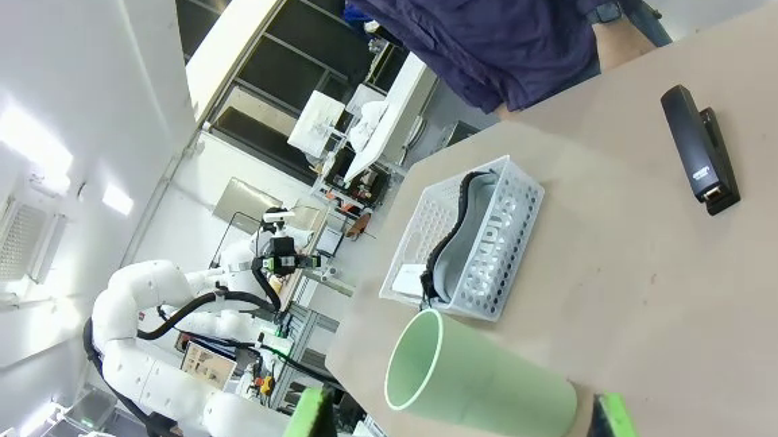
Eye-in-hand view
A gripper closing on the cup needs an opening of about 7.4 cm.
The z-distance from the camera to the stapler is 35.5 cm.
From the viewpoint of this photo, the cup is 36.8 cm away.
